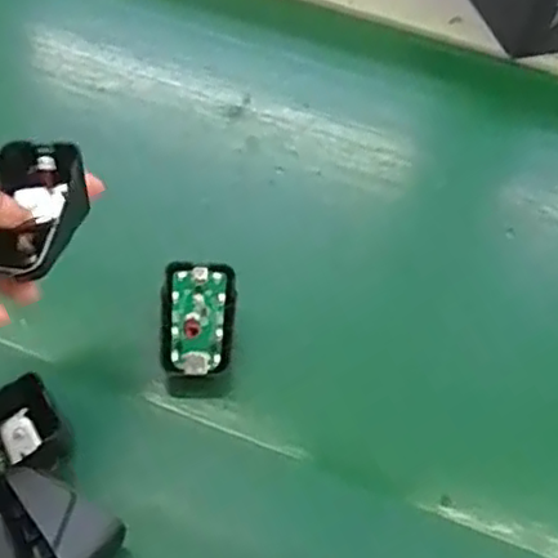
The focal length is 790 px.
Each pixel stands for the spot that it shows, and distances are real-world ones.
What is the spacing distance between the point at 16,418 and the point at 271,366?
6.73 inches

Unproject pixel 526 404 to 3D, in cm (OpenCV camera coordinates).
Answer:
(22.8, 11.5, 73.4)

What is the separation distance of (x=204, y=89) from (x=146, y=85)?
46 millimetres

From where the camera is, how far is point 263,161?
583mm

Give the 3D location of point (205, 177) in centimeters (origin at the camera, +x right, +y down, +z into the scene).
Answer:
(-5.4, -7.4, 57.3)

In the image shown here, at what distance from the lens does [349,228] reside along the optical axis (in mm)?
591

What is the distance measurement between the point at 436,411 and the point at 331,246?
9.01 inches

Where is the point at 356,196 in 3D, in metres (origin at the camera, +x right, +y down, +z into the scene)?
(0.056, -0.061, 0.581)

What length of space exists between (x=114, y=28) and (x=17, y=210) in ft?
1.513

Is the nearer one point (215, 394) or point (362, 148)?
point (215, 394)

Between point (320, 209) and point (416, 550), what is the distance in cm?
24.6

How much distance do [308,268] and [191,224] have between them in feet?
0.304

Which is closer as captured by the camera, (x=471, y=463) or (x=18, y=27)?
(x=471, y=463)

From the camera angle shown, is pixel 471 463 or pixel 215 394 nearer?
pixel 215 394

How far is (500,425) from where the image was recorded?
733mm

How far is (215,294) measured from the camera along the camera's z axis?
47.8 centimetres

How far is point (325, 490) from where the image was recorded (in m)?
0.466

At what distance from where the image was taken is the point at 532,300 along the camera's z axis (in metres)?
0.727

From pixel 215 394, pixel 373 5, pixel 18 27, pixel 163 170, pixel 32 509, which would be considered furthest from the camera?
pixel 18 27

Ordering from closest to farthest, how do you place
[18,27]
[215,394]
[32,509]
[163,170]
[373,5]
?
[32,509]
[215,394]
[163,170]
[373,5]
[18,27]

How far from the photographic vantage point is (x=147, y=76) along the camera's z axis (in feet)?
2.028

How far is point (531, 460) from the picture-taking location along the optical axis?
0.726 metres

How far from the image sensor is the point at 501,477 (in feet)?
2.361
